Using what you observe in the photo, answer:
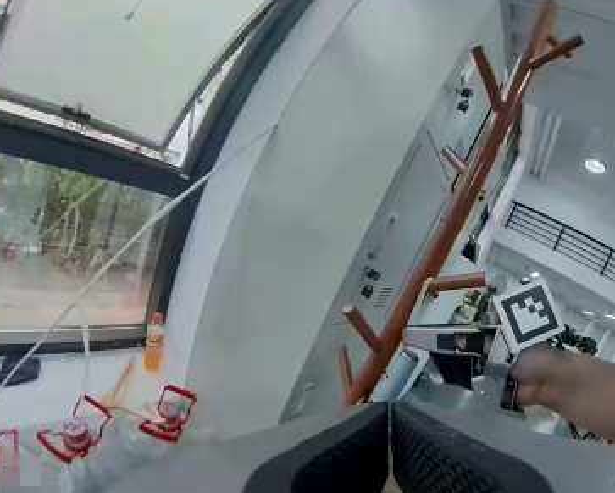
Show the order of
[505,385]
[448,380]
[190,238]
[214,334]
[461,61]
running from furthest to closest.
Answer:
[190,238] → [214,334] → [461,61] → [448,380] → [505,385]

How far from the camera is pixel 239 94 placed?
897 millimetres

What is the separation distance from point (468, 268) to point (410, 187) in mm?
1099

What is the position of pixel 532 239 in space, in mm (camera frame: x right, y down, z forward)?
(5532, -344, 4785)

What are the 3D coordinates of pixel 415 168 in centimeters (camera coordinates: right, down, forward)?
(22.0, -17.2, 50.1)

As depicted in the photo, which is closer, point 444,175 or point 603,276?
point 444,175

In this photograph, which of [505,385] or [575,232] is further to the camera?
[575,232]

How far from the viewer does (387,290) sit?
67.1cm

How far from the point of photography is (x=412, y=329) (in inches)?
11.57

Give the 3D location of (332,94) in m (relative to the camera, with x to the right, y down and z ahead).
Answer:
(0.047, -0.393, 0.626)

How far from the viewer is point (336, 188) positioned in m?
0.552

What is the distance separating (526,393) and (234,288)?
0.706 meters

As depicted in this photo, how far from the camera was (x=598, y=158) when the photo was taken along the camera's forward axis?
3.251 meters

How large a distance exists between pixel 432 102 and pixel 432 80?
2.44 inches

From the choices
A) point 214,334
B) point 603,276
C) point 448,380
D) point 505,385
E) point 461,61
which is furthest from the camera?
point 603,276

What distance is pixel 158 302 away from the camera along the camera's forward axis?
99.5 centimetres

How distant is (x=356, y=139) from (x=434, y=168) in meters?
0.202

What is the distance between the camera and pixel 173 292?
1.000 meters

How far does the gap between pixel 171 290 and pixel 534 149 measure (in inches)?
279.79

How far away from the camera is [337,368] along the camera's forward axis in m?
0.676

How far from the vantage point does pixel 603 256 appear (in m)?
3.485

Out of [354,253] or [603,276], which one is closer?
[354,253]

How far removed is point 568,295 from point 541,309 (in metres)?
7.208
